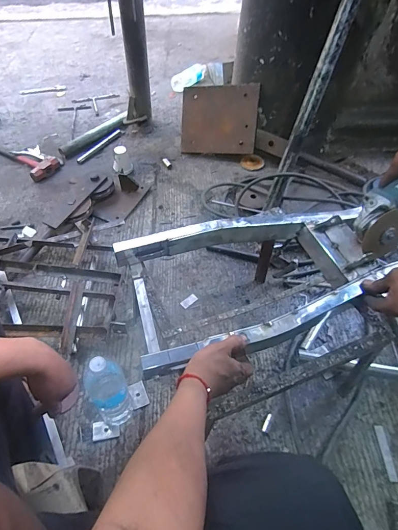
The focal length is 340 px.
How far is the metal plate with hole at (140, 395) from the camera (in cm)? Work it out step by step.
Opposite edges: (133, 383), (142, 408)
True size ≈ 6.4 cm
Size in pixels = √((142 − 133)² + (408 − 383)²) = 27 px
Distance = focal length × true size / size in pixels = 340 × 6.4 / 27 = 80.6 cm
